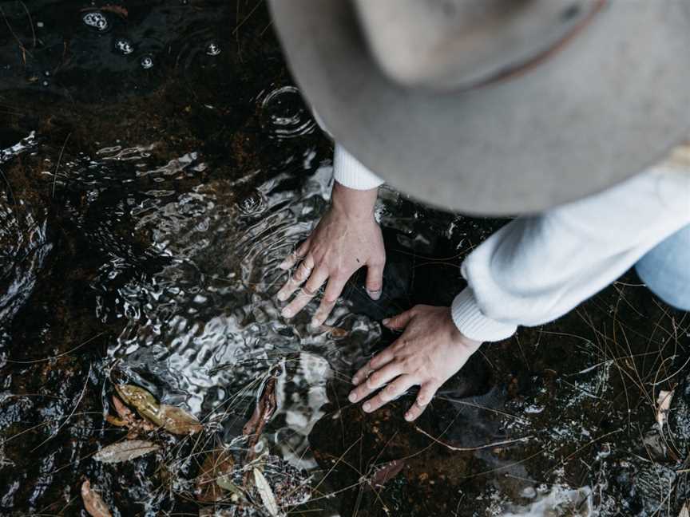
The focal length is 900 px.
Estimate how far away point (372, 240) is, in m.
1.244
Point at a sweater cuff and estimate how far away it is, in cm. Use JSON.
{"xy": [477, 320], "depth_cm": 110.4}
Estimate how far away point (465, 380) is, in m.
1.266
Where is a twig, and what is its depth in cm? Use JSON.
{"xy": [473, 447], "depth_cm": 125.1}
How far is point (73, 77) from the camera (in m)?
1.291
